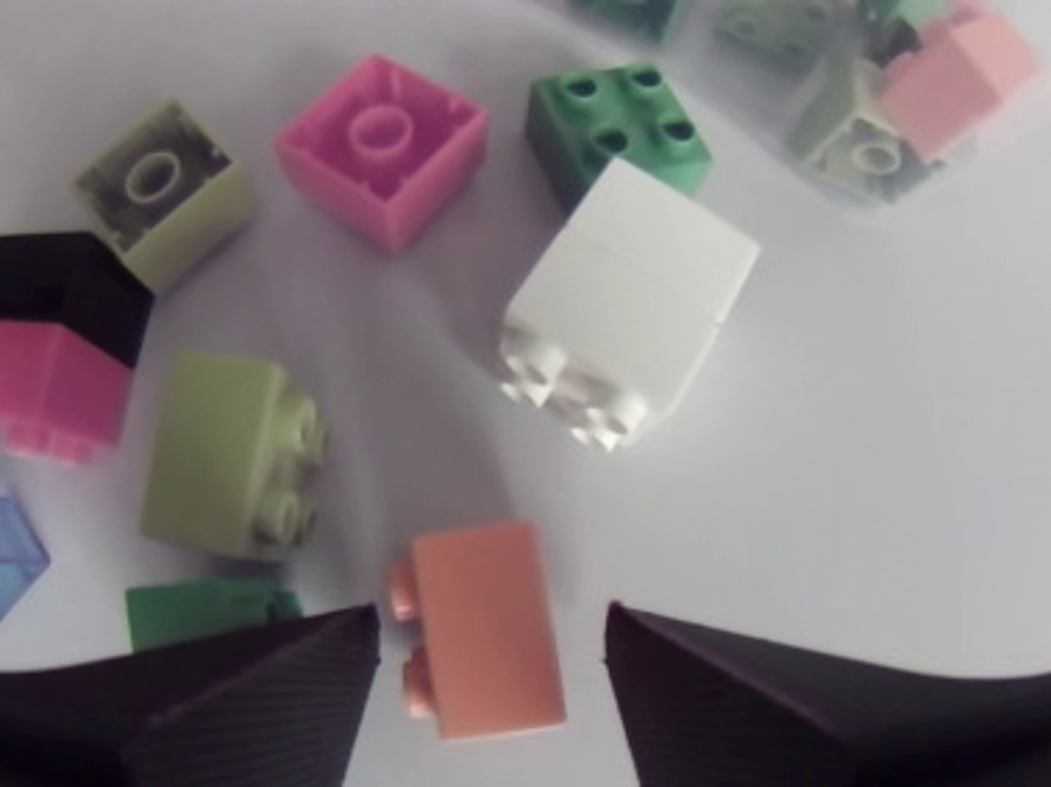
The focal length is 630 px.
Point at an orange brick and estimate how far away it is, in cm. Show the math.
Location: (485, 668)
Opposite edges: (460, 531), (489, 735)
Size in pixels = sqrt((489 - 460)^2 + (735 - 531)^2) = 206 px
Physical size: about 3.2 cm
Distance = focal length * physical size / size in pixels = 630 * 3.2 / 206 = 9.8 cm
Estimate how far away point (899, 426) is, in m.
0.132
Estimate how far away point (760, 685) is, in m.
0.062
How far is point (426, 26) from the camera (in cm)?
14.6
